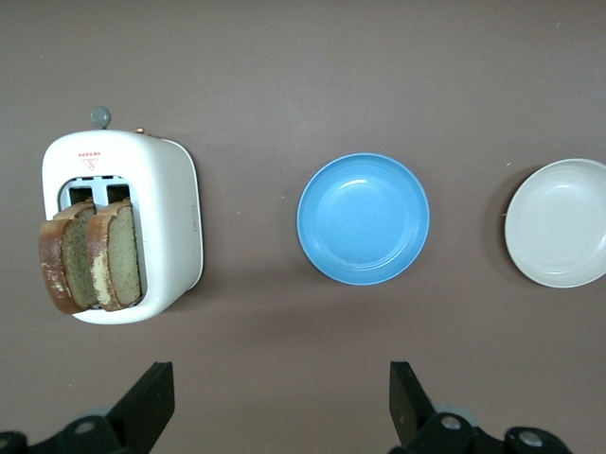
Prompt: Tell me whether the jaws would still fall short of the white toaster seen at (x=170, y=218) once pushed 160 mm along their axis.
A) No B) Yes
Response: B)

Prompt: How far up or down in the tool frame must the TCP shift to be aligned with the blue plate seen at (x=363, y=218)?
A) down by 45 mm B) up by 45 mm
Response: B)

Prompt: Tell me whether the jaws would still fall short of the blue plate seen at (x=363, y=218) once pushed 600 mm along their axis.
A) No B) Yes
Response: A)

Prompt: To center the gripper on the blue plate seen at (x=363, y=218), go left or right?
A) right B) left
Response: A)

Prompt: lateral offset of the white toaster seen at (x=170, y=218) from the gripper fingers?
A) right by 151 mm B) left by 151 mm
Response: B)

